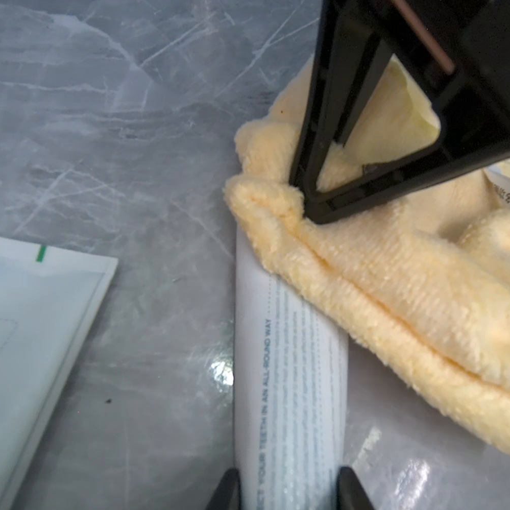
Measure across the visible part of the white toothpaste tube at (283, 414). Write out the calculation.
Real size: about 3.3 cm
Edges: (234, 414), (345, 416)
Apparent size = sqrt((345 - 234)^2 + (416 - 414)^2) = 111 px
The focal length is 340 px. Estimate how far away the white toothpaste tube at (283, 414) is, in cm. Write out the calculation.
Depth = focal length * real size / apparent size = 340 * 3.3 / 111 = 10.1 cm
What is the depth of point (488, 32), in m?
0.063
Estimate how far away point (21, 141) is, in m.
0.133
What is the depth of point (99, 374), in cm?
10.6
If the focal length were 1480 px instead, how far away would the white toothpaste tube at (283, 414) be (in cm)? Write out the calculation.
Depth = focal length * real size / apparent size = 1480 * 3.3 / 111 = 44.0 cm
